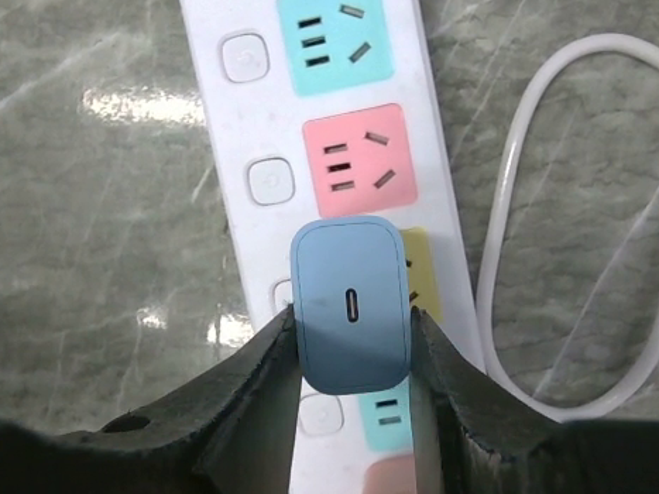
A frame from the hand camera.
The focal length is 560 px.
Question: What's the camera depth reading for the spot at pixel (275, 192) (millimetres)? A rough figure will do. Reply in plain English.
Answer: It's 191 mm away.

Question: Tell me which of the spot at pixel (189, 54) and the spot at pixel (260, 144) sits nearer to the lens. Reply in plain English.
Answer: The spot at pixel (260, 144), I think.

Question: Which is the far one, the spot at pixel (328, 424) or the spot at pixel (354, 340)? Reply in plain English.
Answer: The spot at pixel (328, 424) lies farther out.

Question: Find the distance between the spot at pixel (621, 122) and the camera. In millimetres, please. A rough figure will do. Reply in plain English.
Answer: About 200 mm from the camera.

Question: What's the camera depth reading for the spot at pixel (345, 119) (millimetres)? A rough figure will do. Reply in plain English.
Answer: 185 mm, roughly.

